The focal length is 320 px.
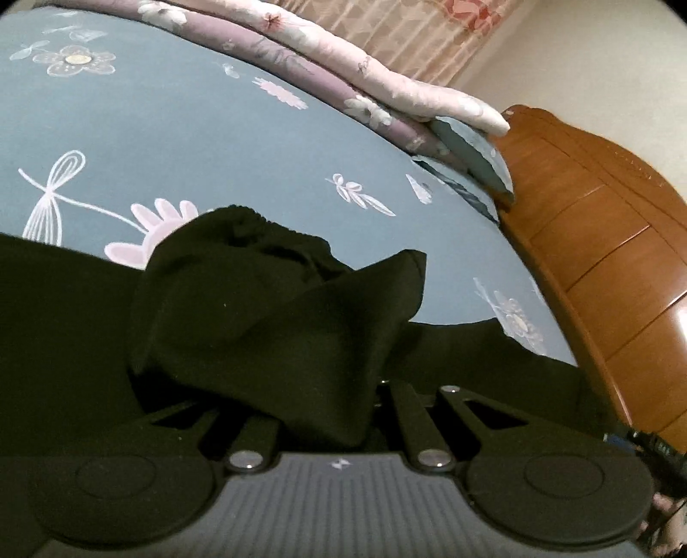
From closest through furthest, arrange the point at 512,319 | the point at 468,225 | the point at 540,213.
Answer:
the point at 512,319 → the point at 468,225 → the point at 540,213

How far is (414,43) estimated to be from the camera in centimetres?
175.8

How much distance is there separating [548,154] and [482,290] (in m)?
0.975

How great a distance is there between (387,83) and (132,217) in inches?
35.98

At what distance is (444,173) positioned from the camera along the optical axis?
0.987 m

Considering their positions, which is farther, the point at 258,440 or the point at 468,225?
the point at 468,225

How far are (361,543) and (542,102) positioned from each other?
2.020 m

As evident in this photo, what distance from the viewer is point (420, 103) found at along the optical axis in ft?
2.841

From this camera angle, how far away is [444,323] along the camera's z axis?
362mm

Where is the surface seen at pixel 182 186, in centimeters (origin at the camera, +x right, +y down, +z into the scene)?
(-14.3, -9.2, 24.7)

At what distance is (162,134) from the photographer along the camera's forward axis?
27.6 cm

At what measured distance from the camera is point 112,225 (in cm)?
17.6

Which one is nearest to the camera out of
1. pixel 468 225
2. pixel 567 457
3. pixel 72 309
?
pixel 567 457

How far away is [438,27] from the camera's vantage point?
64.86 inches

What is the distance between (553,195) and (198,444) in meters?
1.249

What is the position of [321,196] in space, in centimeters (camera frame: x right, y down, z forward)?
(-2.9, -11.7, 38.8)

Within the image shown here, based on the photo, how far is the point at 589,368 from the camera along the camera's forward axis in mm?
630

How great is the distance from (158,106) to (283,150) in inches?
7.49

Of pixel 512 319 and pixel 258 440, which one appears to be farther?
pixel 512 319

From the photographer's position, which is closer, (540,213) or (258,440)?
(258,440)

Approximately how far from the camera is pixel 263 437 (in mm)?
70

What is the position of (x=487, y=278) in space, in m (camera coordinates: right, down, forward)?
(0.285, -0.022, 0.592)

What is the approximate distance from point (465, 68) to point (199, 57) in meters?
2.192
